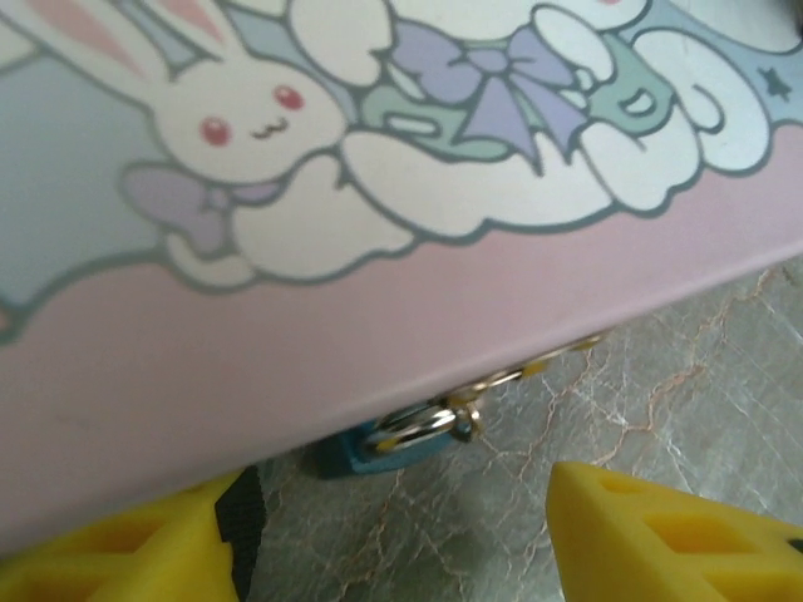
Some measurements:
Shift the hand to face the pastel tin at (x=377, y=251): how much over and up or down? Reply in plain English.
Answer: That's 0 cm left and 6 cm up.
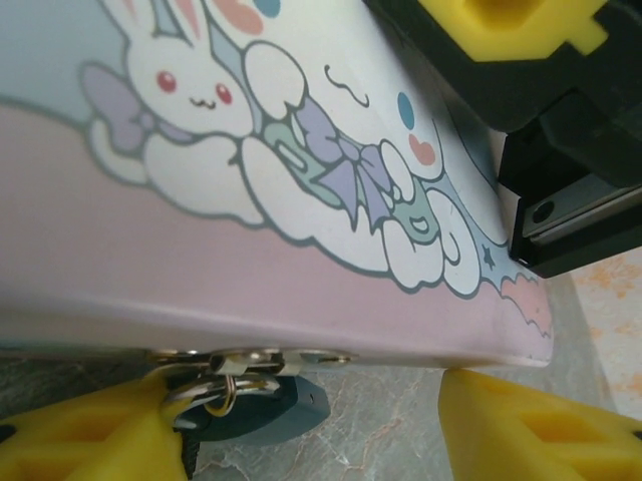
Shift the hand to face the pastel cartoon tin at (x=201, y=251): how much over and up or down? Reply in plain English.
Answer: That's 1 cm left and 6 cm up.
